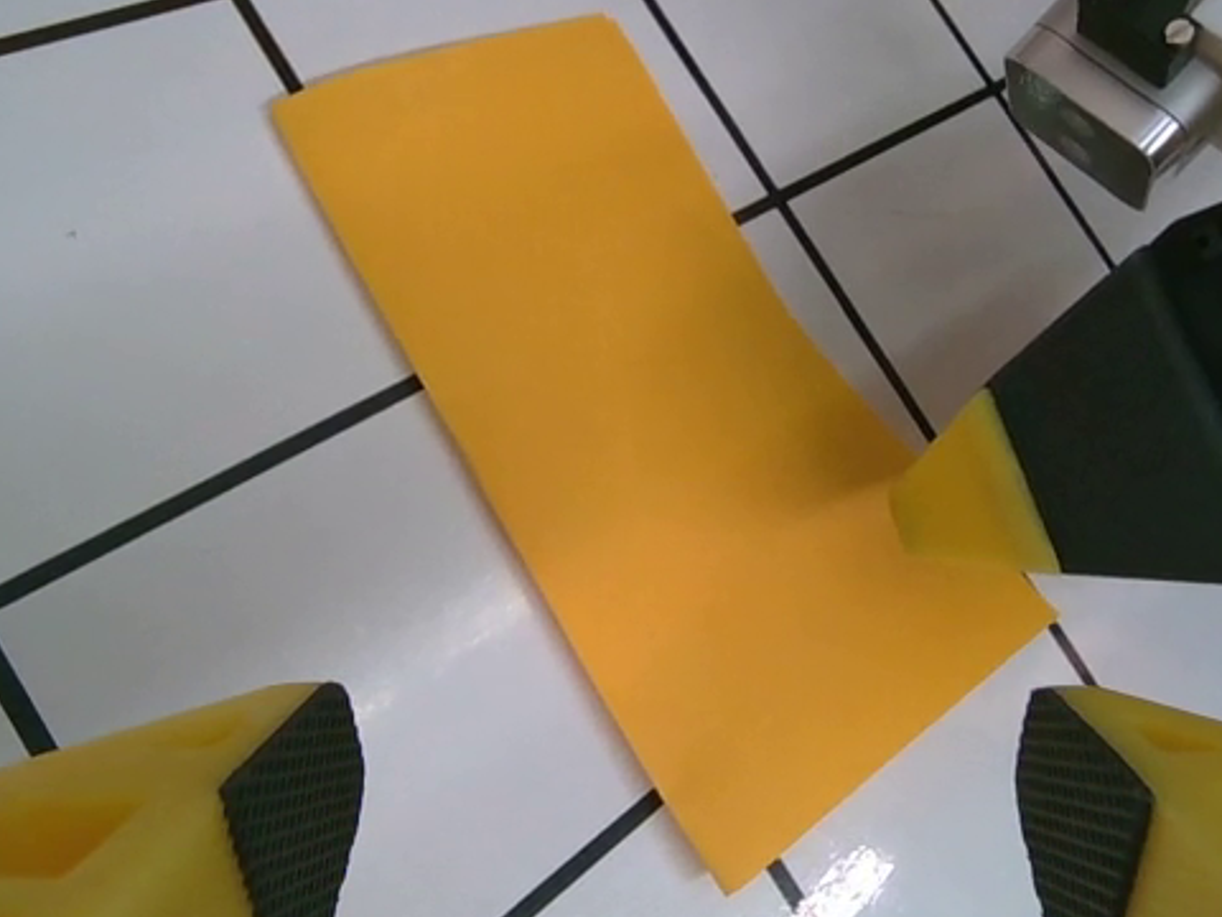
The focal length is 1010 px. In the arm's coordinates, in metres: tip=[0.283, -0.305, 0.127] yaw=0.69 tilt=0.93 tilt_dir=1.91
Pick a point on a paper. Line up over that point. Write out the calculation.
Paper: at (683, 472)
Where the gripper would land: (428, 753)
Error right in the image ~ 0.052 m
Error up in the image ~ 0.062 m
Image right, in the arm's axes = (cos(yaw), sin(yaw)) = (cos(0.69), sin(0.69)) = (0.771, 0.637)
Image up, in the arm's axes = (-sin(yaw), cos(yaw)) = (-0.637, 0.771)
Move = error right * image right + error up * image up = 0.052 * (0.771, 0.637) + 0.062 * (-0.637, 0.771) = (0.001, 0.081) m
Target = tip + move = (0.283, -0.305) + (0.001, 0.081) = (0.284, -0.224) m
Distance to move = sqrt(0.001**2 + 0.081**2) = 0.081 m
Lined up before moving (within 0.02 m)? 0.081 >= 0.02, so no
